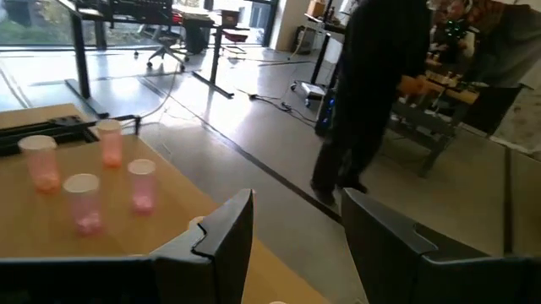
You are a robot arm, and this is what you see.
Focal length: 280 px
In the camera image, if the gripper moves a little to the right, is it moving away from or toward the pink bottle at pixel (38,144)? away from
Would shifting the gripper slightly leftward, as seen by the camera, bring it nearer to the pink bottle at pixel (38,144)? yes
